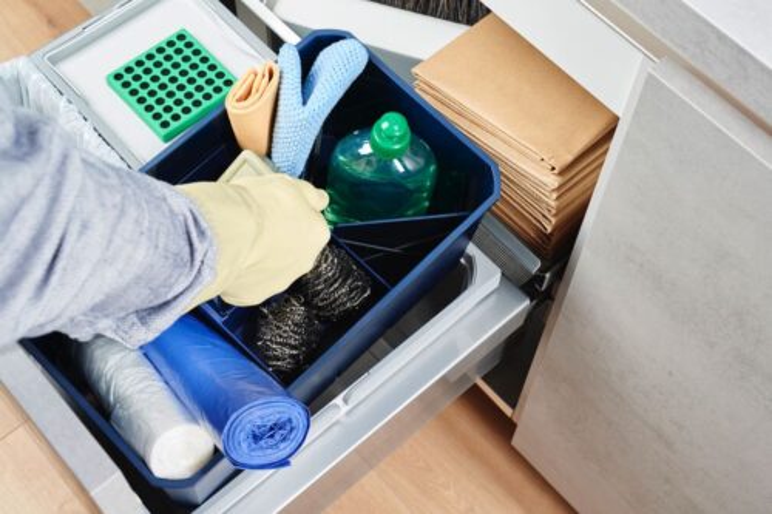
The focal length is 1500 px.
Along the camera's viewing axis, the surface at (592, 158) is 134.2 cm out.
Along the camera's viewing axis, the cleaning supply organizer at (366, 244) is 135.7 cm out.
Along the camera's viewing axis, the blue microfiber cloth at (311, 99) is 130.4 cm out.
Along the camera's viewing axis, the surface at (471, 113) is 136.4 cm out.
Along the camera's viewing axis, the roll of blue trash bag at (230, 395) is 117.3 cm out.
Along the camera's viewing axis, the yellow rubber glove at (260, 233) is 121.2 cm out.
